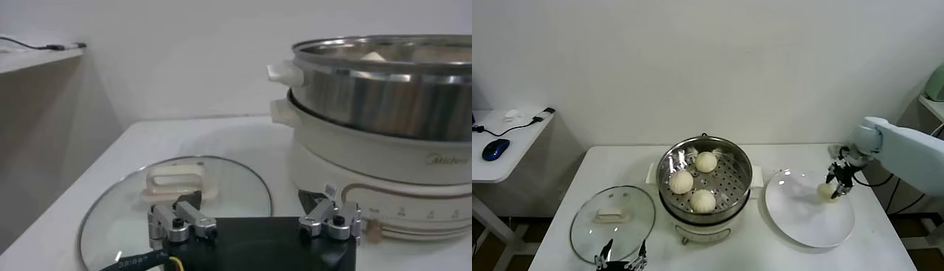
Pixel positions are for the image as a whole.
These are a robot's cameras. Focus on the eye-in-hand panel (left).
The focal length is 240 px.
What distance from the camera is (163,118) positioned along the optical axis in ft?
2.379

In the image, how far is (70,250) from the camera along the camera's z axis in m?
0.325

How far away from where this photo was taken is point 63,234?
0.352 m

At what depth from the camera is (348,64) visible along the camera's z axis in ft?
0.820

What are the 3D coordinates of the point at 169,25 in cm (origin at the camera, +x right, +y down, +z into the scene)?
(-16.6, -28.7, 60.9)

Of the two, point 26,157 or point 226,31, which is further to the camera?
point 26,157

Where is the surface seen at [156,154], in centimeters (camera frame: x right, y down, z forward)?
(-17.9, 3.3, 54.8)

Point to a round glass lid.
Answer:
[122,217]

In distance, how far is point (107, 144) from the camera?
0.766 metres

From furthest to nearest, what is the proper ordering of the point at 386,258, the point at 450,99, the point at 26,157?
the point at 26,157, the point at 386,258, the point at 450,99

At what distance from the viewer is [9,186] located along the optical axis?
0.843 meters

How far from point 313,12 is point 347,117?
43.0 centimetres

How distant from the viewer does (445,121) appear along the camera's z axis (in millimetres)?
222

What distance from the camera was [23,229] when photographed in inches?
36.80

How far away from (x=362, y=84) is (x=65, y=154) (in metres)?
0.870

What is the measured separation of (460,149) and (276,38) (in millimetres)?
479

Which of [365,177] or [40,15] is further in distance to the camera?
[40,15]

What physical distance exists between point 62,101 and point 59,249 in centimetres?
52.7
